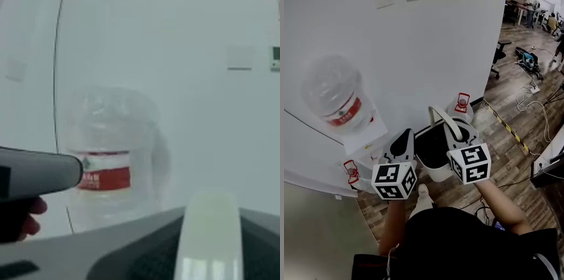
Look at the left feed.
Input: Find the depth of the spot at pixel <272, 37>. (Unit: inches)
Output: approx. 20.1 inches
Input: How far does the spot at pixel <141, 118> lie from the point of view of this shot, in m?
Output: approx. 0.512 metres
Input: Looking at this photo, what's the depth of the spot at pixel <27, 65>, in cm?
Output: approx. 94.4 centimetres
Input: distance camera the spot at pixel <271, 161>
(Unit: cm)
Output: approx. 55.1 centimetres
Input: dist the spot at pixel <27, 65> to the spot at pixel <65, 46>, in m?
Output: approx. 0.248 metres
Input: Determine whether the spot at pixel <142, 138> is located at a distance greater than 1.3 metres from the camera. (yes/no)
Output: no
